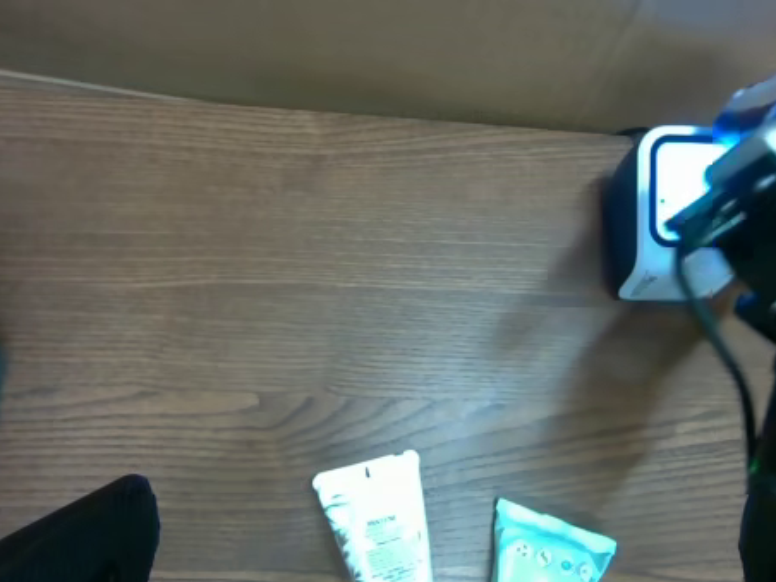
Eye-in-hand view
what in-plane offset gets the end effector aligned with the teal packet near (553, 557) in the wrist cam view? 8.0 centimeters to the right / 25.3 centimeters down.
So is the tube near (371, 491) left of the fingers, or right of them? Left.
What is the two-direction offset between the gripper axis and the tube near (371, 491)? 4.6 centimeters to the left / 20.9 centimeters down.
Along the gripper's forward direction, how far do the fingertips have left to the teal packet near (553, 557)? Approx. 20.2 centimeters.
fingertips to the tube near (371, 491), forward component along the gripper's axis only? Approx. 21.9 centimeters.
